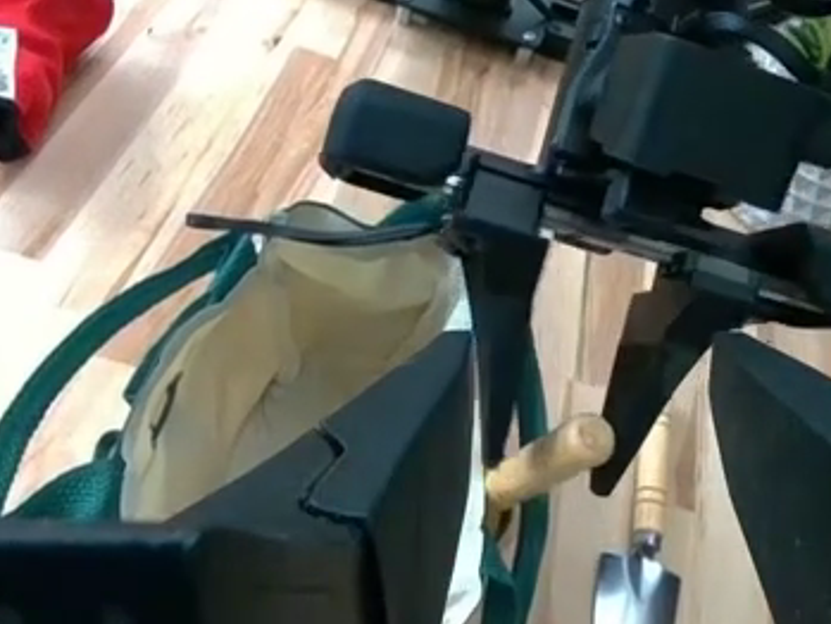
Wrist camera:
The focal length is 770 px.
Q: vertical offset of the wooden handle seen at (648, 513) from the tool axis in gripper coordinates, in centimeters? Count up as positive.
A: -23.6
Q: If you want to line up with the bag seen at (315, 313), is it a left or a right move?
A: left
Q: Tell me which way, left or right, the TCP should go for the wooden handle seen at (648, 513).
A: right
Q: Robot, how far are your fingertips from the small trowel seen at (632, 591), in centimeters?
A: 34.8
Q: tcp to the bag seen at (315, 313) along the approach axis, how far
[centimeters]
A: 23.9
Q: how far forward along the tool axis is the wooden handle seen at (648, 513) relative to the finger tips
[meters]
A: 0.262
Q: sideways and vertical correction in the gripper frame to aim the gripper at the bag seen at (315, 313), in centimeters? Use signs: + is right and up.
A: (-11.1, -10.1)
